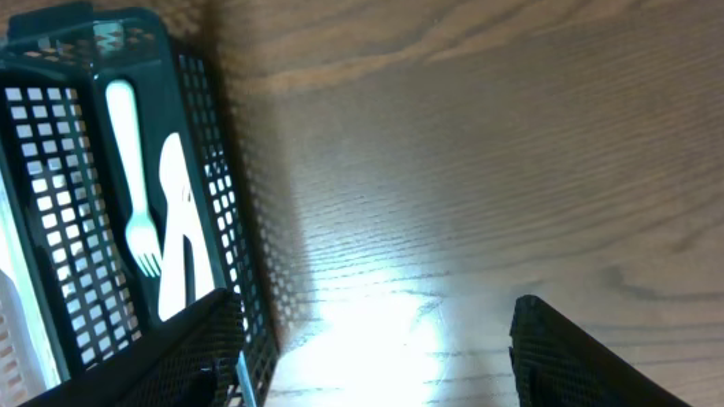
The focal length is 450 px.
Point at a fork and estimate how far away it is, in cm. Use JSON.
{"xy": [141, 239], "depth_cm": 34.8}
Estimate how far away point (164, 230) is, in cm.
35.2
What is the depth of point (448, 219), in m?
0.341
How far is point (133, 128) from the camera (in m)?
0.341
